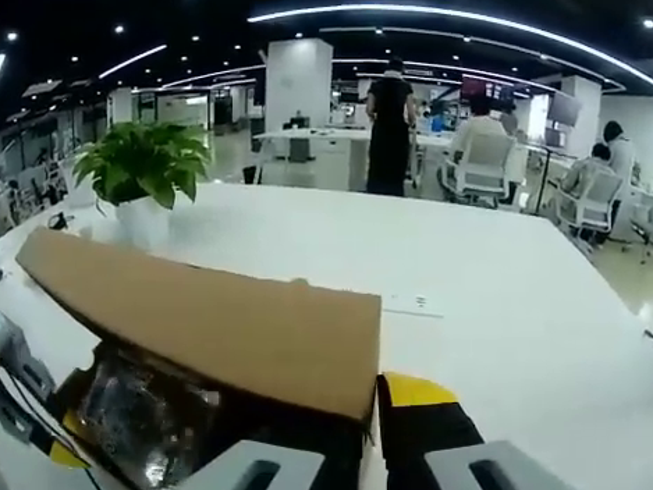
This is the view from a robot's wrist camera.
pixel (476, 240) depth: 671 millimetres
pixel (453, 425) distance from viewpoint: 68 millimetres
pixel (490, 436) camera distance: 229 millimetres
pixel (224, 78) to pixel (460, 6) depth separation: 2828 millimetres
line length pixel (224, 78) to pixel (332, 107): 2502 millimetres
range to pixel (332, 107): 5404 millimetres
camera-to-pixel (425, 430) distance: 68 millimetres
